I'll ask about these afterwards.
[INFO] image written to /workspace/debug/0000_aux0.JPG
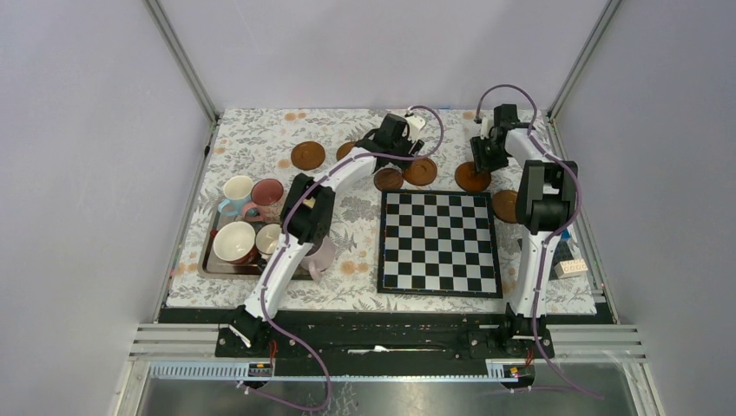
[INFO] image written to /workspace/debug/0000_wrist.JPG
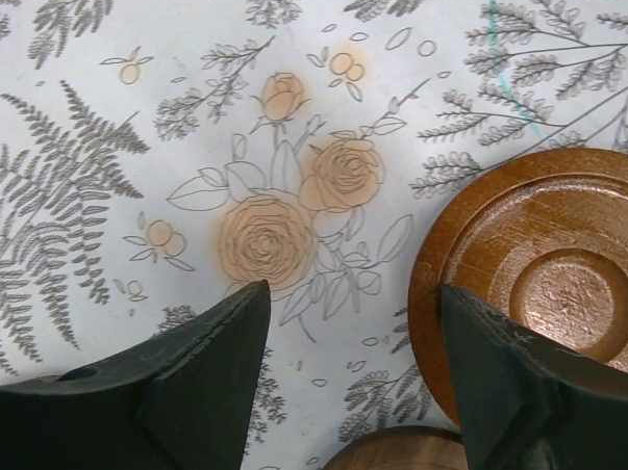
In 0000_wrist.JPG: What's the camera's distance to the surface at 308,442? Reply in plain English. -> The surface at 308,442 sits 16.8 centimeters from the camera.
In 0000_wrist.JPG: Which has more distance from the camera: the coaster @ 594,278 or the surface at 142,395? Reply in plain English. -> Of the surface at 142,395 and the coaster @ 594,278, the one farther from the camera is the coaster @ 594,278.
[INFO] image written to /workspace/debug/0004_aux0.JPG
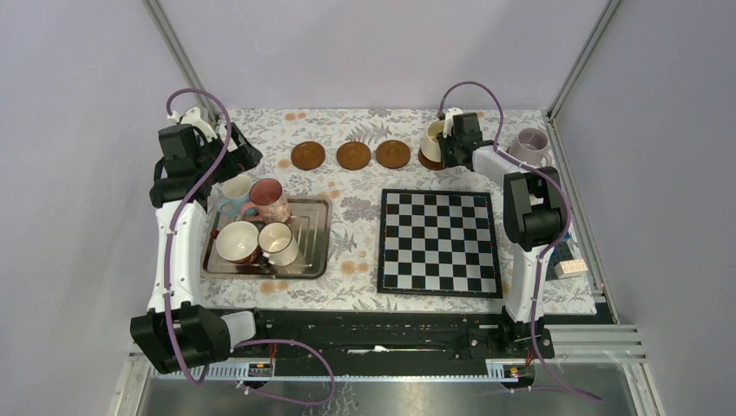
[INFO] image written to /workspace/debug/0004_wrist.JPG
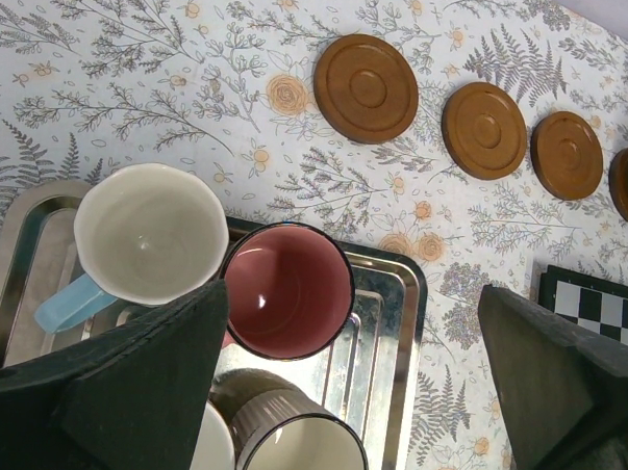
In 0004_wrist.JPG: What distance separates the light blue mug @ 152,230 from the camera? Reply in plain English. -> The distance from the camera to the light blue mug @ 152,230 is 36.1 centimeters.
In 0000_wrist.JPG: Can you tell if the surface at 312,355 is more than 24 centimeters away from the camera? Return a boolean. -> false
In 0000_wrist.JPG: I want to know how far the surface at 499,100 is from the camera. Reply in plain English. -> The picture puts the surface at 499,100 at a depth of 15.6 centimeters.
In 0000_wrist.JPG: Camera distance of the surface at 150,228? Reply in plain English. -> Looking through the camera, the surface at 150,228 is about 18.6 centimeters away.
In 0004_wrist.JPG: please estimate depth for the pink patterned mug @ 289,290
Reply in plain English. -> Relative to the camera, the pink patterned mug @ 289,290 sits at a depth of 39.9 centimeters.
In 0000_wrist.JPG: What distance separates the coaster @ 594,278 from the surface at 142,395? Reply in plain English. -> Measured in 3D, the distance from the coaster @ 594,278 to the surface at 142,395 is 14.0 centimeters.
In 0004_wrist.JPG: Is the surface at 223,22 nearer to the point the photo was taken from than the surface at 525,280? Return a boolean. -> true
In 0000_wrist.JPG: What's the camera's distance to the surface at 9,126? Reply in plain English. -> The surface at 9,126 is at a depth of 20.3 centimeters.
